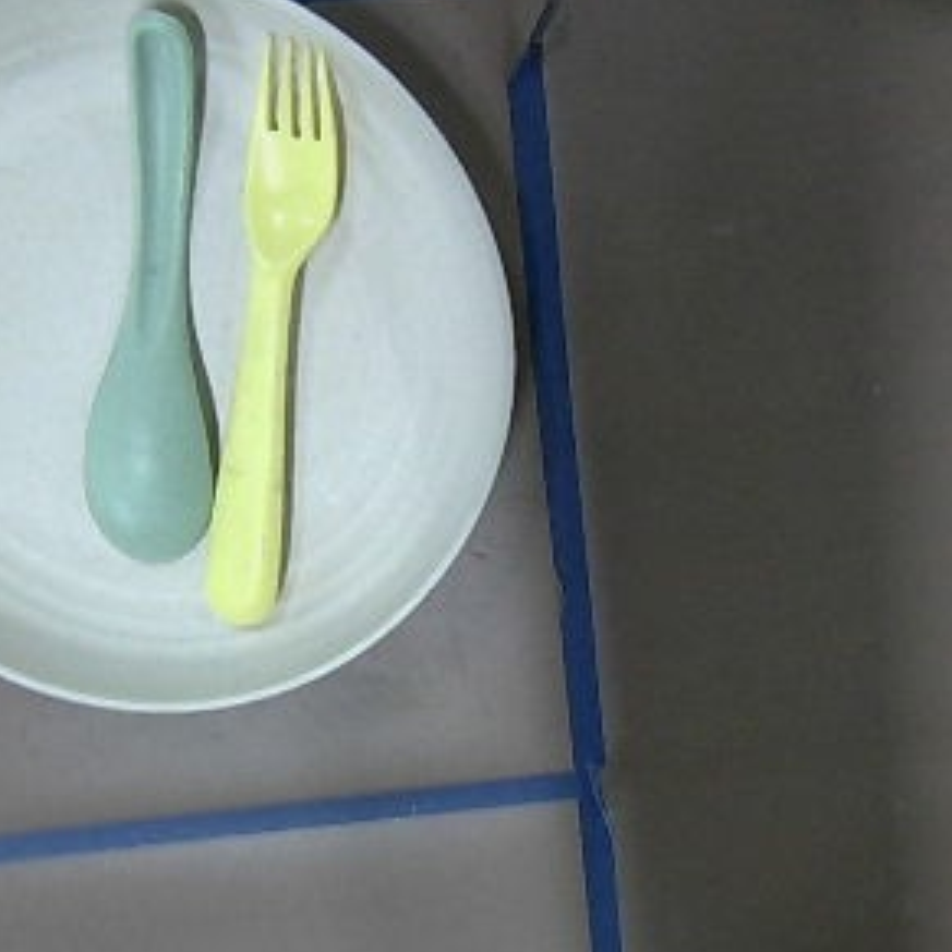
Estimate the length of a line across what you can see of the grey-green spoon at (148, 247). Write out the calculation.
True span ≈ 15.2 cm
Edges: (148, 11), (148, 561)
Span in pixels = 561 − 11 = 550 px
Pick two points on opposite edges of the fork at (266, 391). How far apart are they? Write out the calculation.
True span ≈ 16.2 cm
Edges: (238, 622), (310, 45)
Span in pixels = √((310 − 238)² + (622 − 45)²) = 581 px
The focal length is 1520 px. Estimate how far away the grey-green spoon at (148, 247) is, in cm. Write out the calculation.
Depth = focal length × true span ÷ span in pixels = 1520 × 15.2 ÷ 550 = 42.0 cm
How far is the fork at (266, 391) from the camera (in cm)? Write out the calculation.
Depth = focal length × true span ÷ span in pixels = 1520 × 16.2 ÷ 581 = 42.4 cm
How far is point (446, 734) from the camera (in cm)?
47.6
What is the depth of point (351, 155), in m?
0.411
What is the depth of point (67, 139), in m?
0.412
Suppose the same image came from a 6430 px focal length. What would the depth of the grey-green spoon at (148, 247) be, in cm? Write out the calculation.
Depth = focal length × true span ÷ span in pixels = 6430 × 15.2 ÷ 550 = 177.7 cm
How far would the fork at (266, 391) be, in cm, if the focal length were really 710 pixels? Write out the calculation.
Depth = focal length × true span ÷ span in pixels = 710 × 16.2 ÷ 581 = 19.8 cm
